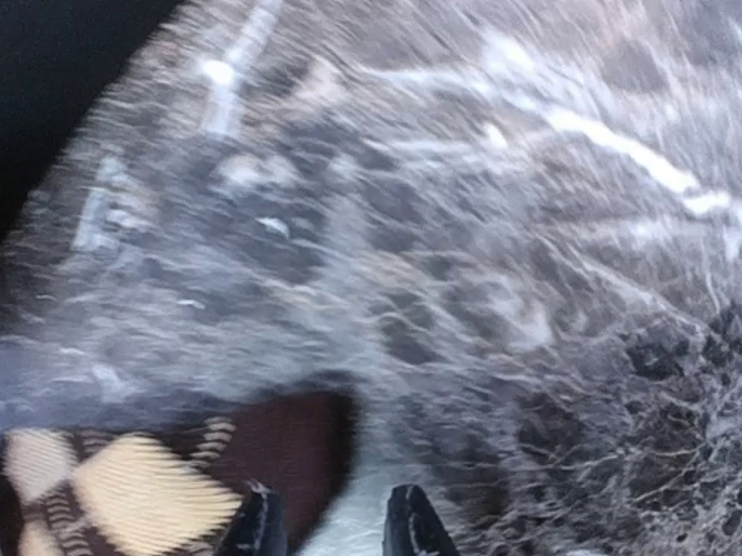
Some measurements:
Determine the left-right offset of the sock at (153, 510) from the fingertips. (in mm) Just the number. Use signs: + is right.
-49
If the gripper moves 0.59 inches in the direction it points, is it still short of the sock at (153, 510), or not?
yes
